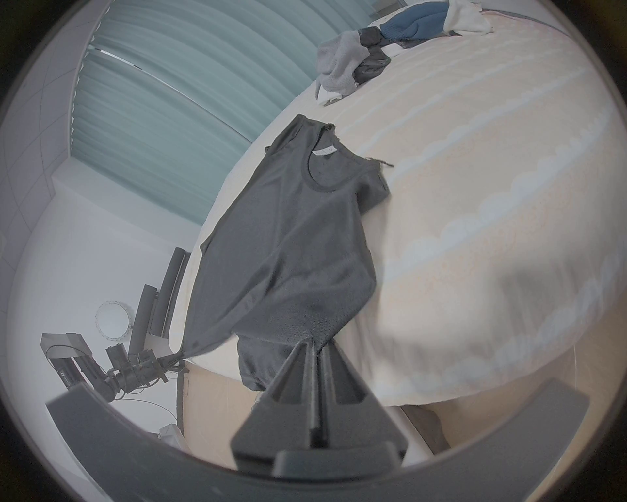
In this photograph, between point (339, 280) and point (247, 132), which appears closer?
point (339, 280)

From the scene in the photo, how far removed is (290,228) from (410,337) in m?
0.163

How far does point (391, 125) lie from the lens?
0.163 meters

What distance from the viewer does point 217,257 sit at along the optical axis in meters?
0.387

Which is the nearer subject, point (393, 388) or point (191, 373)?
point (393, 388)

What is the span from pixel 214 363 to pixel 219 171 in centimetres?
196.8

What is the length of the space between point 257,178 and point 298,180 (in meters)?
0.242

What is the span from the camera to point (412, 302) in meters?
0.090

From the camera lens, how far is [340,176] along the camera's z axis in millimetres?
183

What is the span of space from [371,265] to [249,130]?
175.4cm

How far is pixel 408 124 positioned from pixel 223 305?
0.363 metres

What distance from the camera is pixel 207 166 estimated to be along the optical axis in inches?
61.60

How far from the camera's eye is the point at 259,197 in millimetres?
344

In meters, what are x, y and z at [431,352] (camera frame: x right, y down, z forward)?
(0.065, 0.055, 0.072)

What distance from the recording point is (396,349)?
8.5 cm

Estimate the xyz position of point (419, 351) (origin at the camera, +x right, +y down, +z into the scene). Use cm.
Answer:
(6.0, 5.6, 7.6)

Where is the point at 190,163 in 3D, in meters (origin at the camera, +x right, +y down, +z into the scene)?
(-1.365, -0.973, 1.489)

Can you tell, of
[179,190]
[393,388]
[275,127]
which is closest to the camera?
[393,388]

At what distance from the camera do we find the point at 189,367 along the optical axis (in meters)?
1.487

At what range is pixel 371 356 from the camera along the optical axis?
93mm

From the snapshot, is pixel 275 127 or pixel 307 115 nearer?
pixel 307 115

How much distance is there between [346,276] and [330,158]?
0.569ft

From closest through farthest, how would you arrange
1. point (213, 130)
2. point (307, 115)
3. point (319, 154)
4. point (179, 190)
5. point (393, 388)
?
point (393, 388) → point (319, 154) → point (307, 115) → point (213, 130) → point (179, 190)
